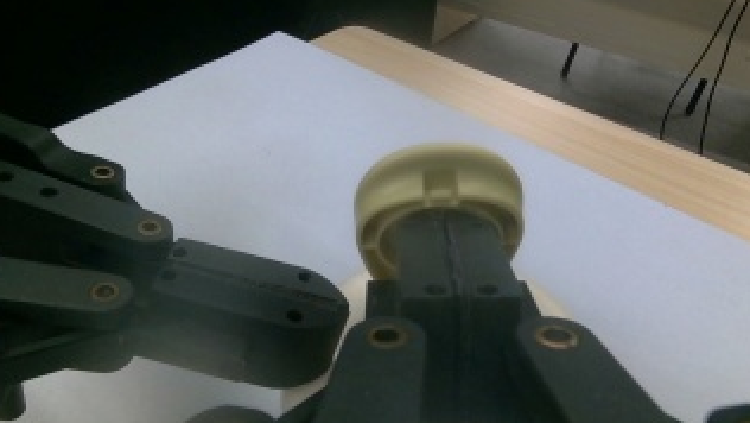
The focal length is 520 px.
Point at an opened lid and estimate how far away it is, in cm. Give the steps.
Location: (437, 191)
Endpoints: (357, 220), (521, 190)
Span in pixels = √((521 - 357)² + (220 - 190)²) = 167 px
Physical span ≈ 4.7 cm
Depth = focal length × physical span / span in pixels = 520 × 4.7 / 167 = 14.6 cm
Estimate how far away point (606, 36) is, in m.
1.344
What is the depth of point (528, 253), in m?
0.299
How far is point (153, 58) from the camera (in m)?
0.766
